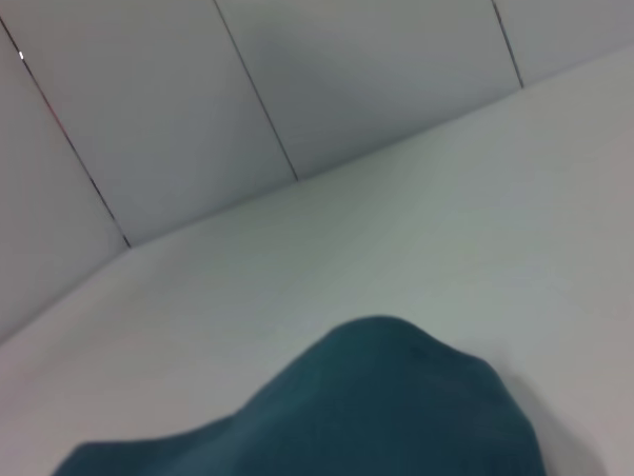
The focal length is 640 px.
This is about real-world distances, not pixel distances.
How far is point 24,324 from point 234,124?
1.573 ft

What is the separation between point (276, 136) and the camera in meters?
1.098

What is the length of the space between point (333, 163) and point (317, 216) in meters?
0.285

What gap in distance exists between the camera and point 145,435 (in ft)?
1.425

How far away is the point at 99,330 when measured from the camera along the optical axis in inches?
31.08

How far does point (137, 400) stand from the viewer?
503 mm

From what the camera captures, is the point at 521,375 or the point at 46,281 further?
the point at 46,281

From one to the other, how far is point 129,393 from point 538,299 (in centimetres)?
33.8

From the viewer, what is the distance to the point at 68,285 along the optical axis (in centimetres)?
116.4

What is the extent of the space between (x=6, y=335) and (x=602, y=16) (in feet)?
3.305

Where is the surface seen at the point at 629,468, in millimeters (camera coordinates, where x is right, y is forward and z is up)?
(108, 220, -79)

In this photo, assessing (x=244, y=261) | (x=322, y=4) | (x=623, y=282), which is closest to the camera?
(x=623, y=282)

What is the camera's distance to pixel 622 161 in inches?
19.86

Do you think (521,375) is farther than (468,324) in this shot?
No

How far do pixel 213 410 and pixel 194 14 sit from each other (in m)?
0.816

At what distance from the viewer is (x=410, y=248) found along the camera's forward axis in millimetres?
540

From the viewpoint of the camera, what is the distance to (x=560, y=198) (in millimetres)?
490

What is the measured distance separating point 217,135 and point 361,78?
0.285m

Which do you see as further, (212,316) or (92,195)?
(92,195)

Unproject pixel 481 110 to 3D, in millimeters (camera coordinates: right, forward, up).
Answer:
(248, 959, 193)

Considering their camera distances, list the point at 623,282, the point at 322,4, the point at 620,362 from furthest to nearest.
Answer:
1. the point at 322,4
2. the point at 623,282
3. the point at 620,362

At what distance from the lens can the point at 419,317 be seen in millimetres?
407

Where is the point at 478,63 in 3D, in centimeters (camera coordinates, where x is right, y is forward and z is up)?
(23.9, 94.5, 25.8)
